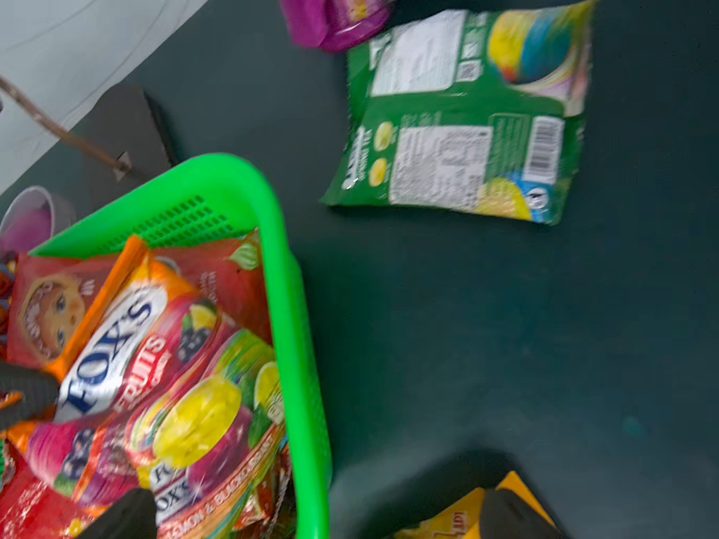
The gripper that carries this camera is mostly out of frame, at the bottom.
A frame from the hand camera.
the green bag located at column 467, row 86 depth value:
0.236m
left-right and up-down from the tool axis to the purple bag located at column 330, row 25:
right 0.014m, up 0.152m
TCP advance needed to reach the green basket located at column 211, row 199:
0.201m
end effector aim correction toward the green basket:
left 0.073m, up 0.040m
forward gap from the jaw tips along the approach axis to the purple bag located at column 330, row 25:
0.290m
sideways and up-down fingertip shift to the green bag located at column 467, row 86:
right 0.103m, up 0.106m
